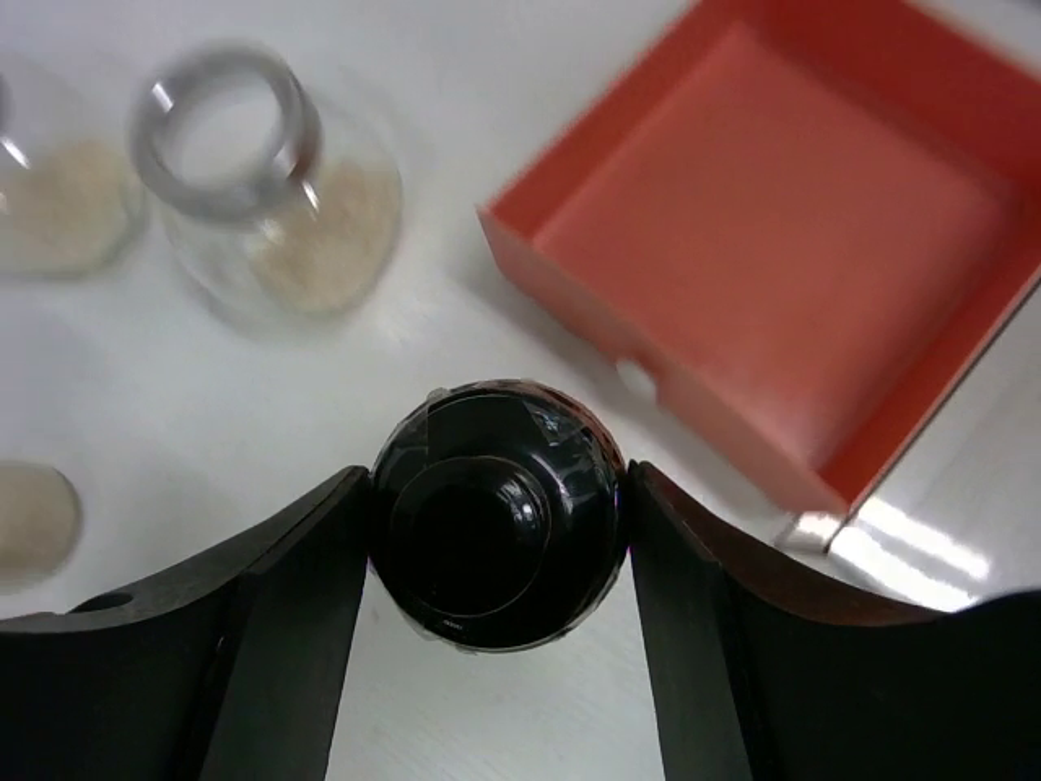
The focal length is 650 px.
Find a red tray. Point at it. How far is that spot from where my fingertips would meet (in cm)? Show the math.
Where the fingertips would meet: pixel (501, 478), depth ≈ 14.9 cm
Red tray: pixel (789, 220), depth ≈ 31.2 cm
Forward = object depth - fingertip depth = 31.2 - 14.9 = 16.3 cm
Right of the fingertips ≈ 13.5 cm
Down from the fingertips ≈ -10.4 cm
Distance = √(forward² + right² + down²) = √(16.3² + 13.5² + (-10.4)²) = 23.6 cm
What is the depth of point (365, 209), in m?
0.33
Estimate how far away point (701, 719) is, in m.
0.09
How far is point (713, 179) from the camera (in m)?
0.32
